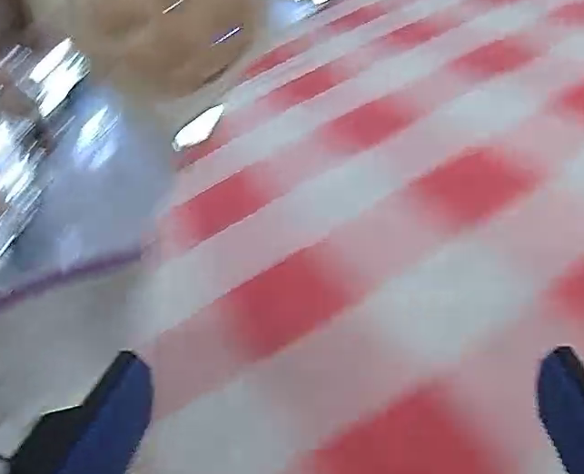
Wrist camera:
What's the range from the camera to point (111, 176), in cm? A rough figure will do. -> 256
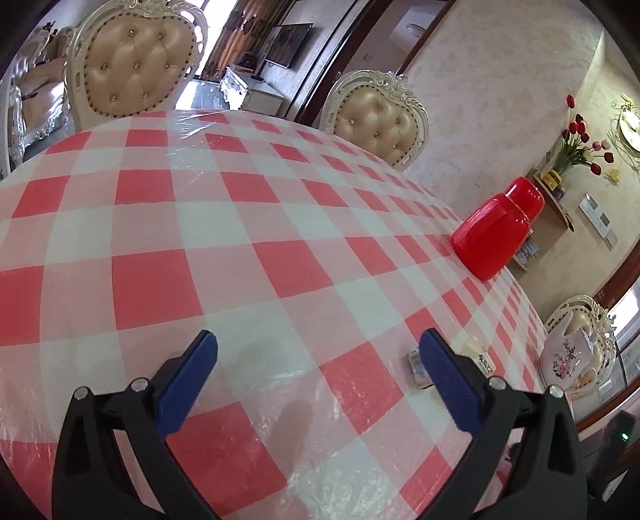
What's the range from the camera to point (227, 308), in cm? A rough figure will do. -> 15
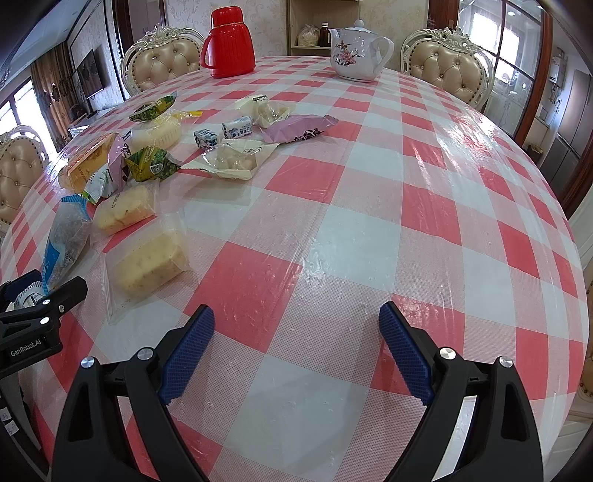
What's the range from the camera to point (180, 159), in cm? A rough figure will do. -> 22
